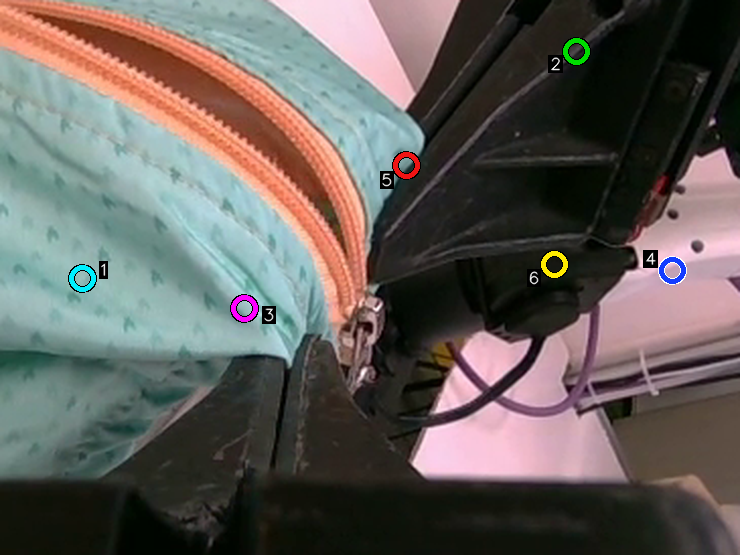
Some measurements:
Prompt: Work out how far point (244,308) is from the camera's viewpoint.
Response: The distance between the lens and point (244,308) is 12.7 cm.

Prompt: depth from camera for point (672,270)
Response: The camera is separated from point (672,270) by 45.2 cm.

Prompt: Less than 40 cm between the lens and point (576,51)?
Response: Yes.

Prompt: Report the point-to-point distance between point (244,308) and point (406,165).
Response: A straight line from point (244,308) to point (406,165) would be 6.5 cm long.

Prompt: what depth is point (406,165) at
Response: Along the camera's viewing axis, point (406,165) is 17.8 cm out.

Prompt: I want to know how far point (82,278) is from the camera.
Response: The camera is separated from point (82,278) by 13.0 cm.

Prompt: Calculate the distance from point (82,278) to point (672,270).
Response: Going straight from point (82,278) to point (672,270) covers 38.7 cm.

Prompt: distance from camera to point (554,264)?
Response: Point (554,264) sits 43.7 cm from the camera.

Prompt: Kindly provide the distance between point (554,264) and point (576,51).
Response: The distance separating point (554,264) and point (576,51) is roughly 26.2 cm.

